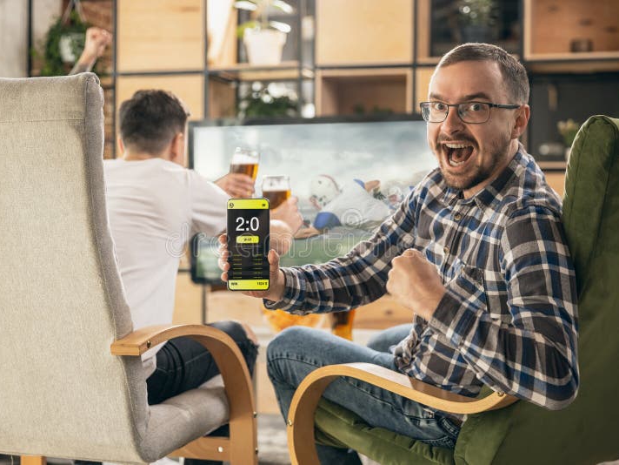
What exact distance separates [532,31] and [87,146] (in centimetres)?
268

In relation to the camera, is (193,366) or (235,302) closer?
(193,366)

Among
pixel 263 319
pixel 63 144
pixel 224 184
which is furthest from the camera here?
pixel 263 319

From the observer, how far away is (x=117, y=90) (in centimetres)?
398

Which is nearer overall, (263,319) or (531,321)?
(531,321)

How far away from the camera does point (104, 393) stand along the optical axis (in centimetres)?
162

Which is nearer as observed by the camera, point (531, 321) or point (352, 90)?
point (531, 321)

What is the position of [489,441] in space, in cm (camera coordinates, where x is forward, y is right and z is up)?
(141, 32, -37)

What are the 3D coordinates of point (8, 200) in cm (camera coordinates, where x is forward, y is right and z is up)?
(158, -60, 6)

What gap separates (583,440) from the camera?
5.00ft

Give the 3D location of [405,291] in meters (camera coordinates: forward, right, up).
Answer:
(1.40, 0.17, -0.10)

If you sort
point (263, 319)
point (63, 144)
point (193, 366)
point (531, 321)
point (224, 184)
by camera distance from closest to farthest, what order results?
point (531, 321) < point (63, 144) < point (193, 366) < point (224, 184) < point (263, 319)

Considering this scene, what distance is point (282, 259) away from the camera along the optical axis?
344cm

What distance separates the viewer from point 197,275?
365cm

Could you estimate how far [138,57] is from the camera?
157 inches

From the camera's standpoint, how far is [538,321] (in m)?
1.28

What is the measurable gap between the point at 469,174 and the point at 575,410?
0.49 metres

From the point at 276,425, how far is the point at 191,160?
123 centimetres

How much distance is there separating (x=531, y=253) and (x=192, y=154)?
246cm

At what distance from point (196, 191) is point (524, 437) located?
46.1 inches

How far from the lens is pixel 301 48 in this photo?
12.6 ft

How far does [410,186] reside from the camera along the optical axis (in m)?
3.34

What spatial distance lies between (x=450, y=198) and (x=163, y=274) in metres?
0.81
